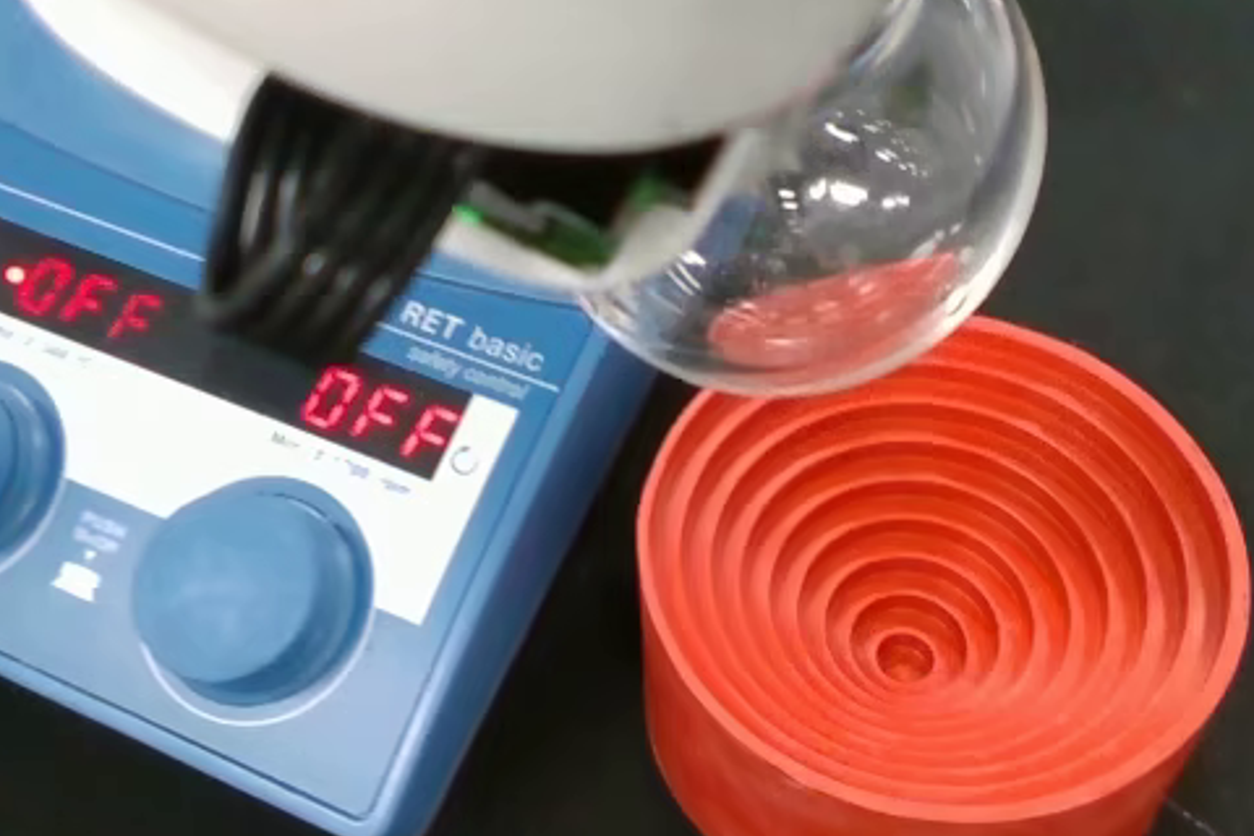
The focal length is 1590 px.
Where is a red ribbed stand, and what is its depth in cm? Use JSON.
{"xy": [949, 589], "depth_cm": 28.5}
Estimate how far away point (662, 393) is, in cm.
32.6
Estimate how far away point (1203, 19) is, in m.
0.394
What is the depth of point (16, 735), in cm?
29.0
